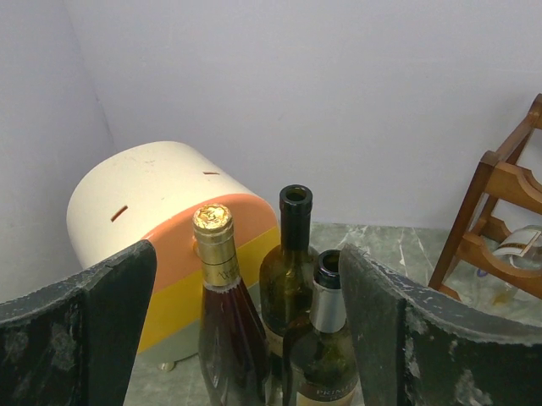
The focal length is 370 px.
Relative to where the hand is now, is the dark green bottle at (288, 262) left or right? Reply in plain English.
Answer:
To reach the dark green bottle at (288, 262), the hand has to go right.
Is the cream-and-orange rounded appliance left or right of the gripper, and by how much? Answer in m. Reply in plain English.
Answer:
Measured sideways from the fingers, the position of the cream-and-orange rounded appliance is 0.129 meters to the left.
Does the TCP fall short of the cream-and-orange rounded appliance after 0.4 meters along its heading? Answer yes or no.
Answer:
no
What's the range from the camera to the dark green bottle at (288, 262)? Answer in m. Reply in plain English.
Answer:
The camera is separated from the dark green bottle at (288, 262) by 0.353 meters.
